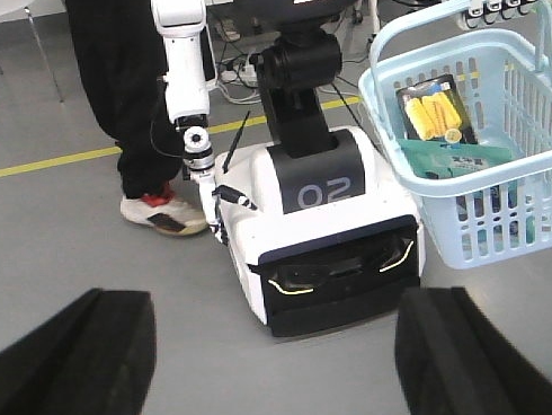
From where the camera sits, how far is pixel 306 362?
134.0 cm

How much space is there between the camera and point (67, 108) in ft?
8.72

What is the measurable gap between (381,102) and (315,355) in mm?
789

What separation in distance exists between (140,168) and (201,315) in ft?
1.60

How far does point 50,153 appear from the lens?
7.601ft

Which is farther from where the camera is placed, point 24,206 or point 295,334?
point 24,206

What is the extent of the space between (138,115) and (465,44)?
1.03m

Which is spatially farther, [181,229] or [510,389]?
[181,229]

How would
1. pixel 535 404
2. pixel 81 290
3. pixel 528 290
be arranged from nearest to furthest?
pixel 535 404 → pixel 528 290 → pixel 81 290

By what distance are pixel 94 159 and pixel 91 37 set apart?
33.32 inches

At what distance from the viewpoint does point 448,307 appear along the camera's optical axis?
0.12 m

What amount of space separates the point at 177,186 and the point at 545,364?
129.1 centimetres

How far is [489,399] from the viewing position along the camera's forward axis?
9.5 cm

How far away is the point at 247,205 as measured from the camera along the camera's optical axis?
1.27 metres

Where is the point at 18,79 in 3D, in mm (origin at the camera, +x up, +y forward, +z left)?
(697, 3021, 1400)

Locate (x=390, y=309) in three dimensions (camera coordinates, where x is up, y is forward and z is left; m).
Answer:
(-0.255, 1.410, -0.286)

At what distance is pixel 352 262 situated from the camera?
1.30 meters

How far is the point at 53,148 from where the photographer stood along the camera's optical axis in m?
2.35

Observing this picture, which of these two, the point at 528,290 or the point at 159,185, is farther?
the point at 159,185

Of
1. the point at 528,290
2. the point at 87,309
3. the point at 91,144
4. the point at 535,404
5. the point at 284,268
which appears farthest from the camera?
the point at 91,144

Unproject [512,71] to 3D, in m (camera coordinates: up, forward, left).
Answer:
(0.189, 0.770, -0.329)

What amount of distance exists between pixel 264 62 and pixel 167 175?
0.61 m

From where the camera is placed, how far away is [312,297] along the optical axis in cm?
131.8
